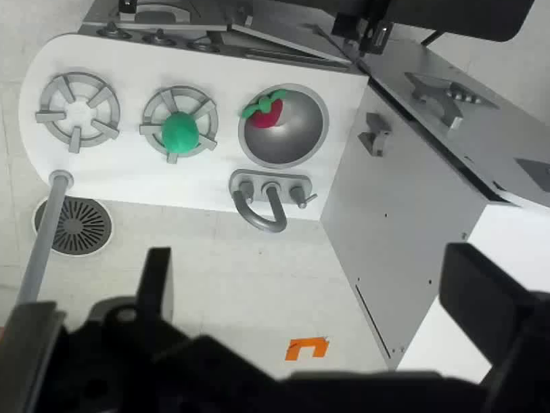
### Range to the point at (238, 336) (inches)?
I'd say 68 inches.

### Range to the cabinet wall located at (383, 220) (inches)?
I'd say 30 inches.

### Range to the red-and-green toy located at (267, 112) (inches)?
I'd say 34 inches.

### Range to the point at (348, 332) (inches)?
I'd say 70 inches.

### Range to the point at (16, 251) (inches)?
I'd say 59 inches.

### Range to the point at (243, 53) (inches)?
I'd say 34 inches.

